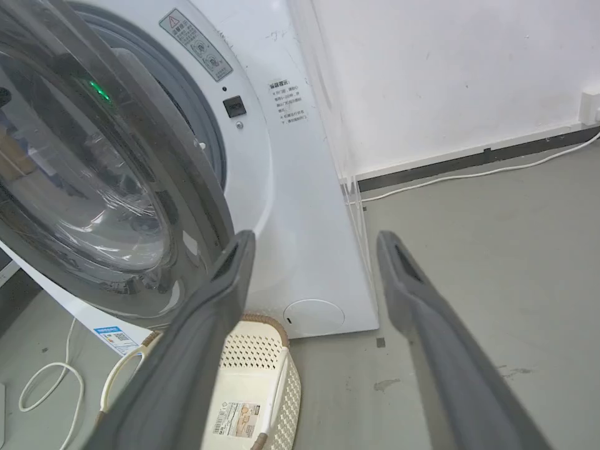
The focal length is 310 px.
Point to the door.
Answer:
(66, 169)

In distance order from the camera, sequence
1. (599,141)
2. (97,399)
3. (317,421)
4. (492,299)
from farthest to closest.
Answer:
1. (599,141)
2. (97,399)
3. (492,299)
4. (317,421)

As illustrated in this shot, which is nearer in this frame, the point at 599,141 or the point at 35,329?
the point at 599,141

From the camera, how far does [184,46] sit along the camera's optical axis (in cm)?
33.1

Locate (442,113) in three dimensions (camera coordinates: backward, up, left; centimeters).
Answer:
(-84.0, 31.3, -39.7)

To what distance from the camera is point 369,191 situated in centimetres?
100.2

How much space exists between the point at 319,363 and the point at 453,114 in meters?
0.741

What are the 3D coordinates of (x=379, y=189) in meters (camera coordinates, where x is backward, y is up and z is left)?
(-0.991, 0.116, -0.257)

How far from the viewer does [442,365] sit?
65mm

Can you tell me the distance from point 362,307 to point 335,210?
0.217 meters

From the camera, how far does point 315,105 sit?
338 millimetres

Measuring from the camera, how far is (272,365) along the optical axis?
59.4 centimetres

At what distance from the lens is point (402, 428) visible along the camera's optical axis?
47.2 centimetres

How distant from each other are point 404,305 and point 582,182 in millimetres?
949

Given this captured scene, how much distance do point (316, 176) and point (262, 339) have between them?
1.097ft

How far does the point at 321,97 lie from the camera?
0.378 m

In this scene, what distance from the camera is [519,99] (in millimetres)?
796

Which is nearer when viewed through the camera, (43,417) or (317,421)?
(317,421)

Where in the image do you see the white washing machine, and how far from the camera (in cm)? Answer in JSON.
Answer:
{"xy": [290, 188], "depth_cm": 40.5}
